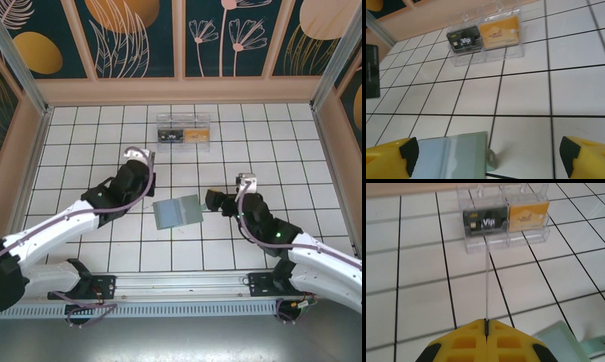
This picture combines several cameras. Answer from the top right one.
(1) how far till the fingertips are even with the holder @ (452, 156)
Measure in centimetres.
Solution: Approx. 11.3 centimetres.
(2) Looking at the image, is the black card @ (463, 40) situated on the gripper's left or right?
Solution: Left!
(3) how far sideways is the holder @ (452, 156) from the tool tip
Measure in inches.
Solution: It comes to 2.4 inches to the left.
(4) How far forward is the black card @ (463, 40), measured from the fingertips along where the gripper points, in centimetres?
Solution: It's 33.2 centimetres.
